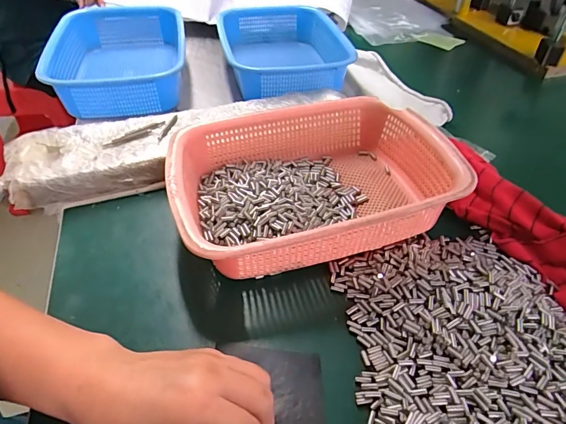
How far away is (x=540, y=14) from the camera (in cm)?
85.8

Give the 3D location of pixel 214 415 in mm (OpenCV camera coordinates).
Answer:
(-41, 122, 236)

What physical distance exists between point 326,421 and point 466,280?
18.4 cm

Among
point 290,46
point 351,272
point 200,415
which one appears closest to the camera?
point 200,415

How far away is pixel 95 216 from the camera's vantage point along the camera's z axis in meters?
0.454

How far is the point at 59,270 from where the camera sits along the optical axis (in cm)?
40.1

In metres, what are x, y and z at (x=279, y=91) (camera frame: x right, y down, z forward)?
(-0.005, -0.190, 0.622)

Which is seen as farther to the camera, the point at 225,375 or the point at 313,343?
the point at 313,343

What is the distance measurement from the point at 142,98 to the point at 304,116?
0.824ft

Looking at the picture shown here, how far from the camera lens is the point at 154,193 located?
479 millimetres

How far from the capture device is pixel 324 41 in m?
0.781

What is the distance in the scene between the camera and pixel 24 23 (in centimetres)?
106.5

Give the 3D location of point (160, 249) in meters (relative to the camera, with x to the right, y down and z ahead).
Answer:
(-0.131, 0.040, 0.420)

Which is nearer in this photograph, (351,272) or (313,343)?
(313,343)

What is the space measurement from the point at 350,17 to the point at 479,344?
84.1 centimetres

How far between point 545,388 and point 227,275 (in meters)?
0.279

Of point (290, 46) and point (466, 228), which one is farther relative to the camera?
point (290, 46)

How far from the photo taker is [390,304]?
1.193 ft

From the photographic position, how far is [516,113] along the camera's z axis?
68.4 centimetres

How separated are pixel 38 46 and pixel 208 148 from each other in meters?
0.941

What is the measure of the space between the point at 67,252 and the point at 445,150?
0.415 meters

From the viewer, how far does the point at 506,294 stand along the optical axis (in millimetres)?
360

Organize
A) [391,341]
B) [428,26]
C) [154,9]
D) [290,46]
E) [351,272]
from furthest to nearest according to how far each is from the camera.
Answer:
[428,26], [290,46], [154,9], [351,272], [391,341]
